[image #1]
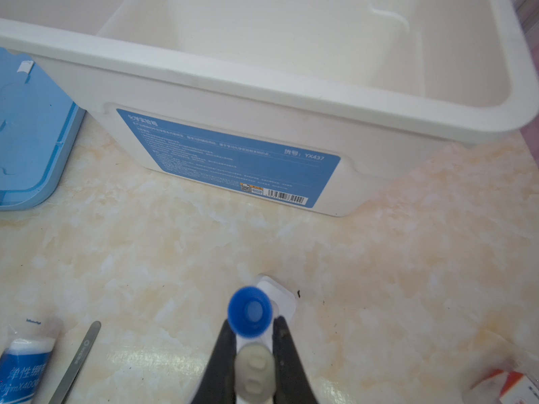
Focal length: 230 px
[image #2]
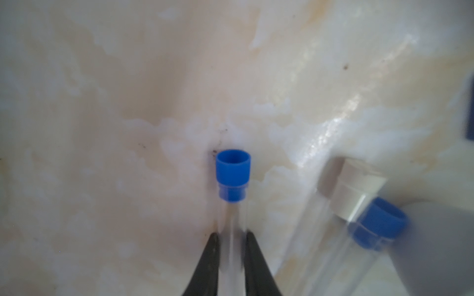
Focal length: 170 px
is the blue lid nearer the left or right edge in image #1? left
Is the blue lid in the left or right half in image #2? right
